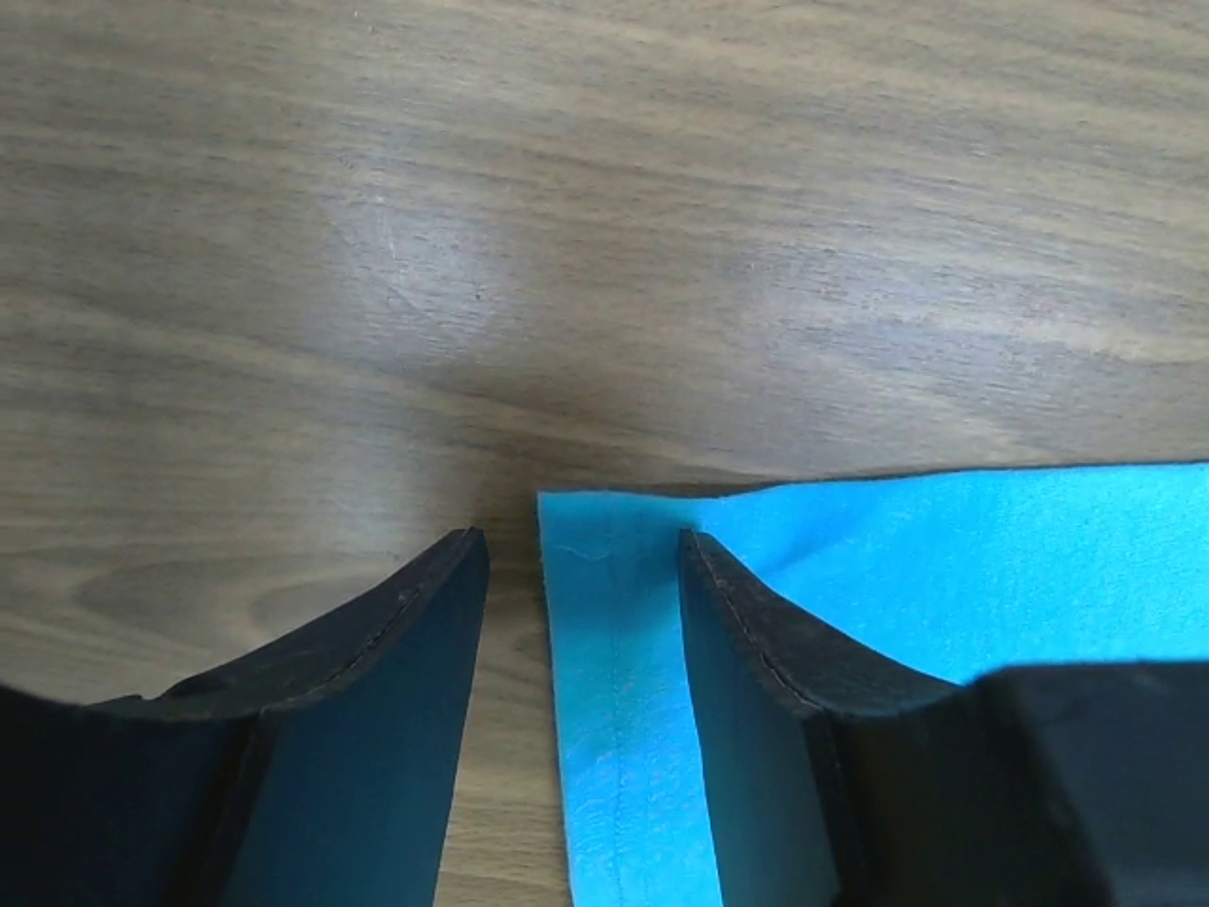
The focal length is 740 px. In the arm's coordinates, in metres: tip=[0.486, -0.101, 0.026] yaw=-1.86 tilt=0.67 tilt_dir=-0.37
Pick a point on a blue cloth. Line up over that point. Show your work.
Blue cloth: at (968, 575)
Spot straight below the gripper: (580, 536)
Offset right in the picture ~ 0.086 m
Offset up in the picture ~ -0.012 m
Picture right, in the arm's axes = (cos(yaw), sin(yaw)) = (cos(-1.86), sin(-1.86)) = (-0.285, -0.958)
Picture up, in the arm's axes = (-sin(yaw), cos(yaw)) = (0.958, -0.285)
Move = offset right * picture right + offset up * picture up = 0.086 * (-0.285, -0.958) + (-0.012) * (0.958, -0.285) = (-0.036, -0.079) m
Goal = tip + move = (0.486, -0.101) + (-0.036, -0.079) = (0.450, -0.180) m
Length of the move = sqrt((-0.036)**2 + (-0.079)**2) = 0.087 m
Lined up before moving (within 0.02 m)? 0.087 >= 0.02, so no
